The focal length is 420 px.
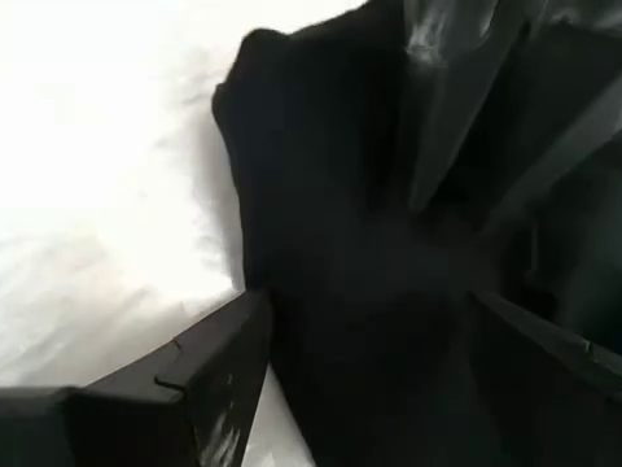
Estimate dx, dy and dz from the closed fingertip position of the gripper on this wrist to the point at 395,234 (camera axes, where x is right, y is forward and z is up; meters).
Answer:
(0.009, 0.005, 0.019)

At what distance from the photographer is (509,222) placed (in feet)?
0.392

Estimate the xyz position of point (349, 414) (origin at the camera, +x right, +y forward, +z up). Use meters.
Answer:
(0.010, 0.112, -0.048)

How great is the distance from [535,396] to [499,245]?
2.14 inches

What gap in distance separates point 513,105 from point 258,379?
8.9 centimetres

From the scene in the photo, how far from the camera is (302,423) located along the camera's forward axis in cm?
11.1

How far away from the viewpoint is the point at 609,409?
57mm

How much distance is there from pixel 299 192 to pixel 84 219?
5.4cm

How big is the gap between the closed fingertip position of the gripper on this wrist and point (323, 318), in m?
0.012

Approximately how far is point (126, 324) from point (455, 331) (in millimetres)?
86

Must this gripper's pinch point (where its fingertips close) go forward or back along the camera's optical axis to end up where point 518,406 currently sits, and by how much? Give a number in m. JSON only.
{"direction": "back", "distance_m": 0.029}

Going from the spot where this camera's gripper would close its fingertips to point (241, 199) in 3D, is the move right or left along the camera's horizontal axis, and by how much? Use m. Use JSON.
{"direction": "left", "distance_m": 0.032}

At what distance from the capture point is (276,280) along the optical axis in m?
0.110

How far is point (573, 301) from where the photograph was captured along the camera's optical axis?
11.3 centimetres

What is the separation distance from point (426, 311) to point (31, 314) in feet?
0.319

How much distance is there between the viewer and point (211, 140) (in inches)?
4.94

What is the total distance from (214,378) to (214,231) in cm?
5.6

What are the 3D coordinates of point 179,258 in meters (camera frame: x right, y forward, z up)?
(-0.035, 0.113, -0.007)

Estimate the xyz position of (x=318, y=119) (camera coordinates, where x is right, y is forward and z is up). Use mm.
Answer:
(2, 109, 29)

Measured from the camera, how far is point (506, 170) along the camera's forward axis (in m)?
0.099

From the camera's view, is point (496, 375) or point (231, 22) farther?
point (231, 22)

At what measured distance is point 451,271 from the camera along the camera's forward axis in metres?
0.117

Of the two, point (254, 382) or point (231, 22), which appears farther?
point (231, 22)

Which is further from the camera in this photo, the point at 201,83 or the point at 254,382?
the point at 201,83

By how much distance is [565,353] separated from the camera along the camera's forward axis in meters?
0.068
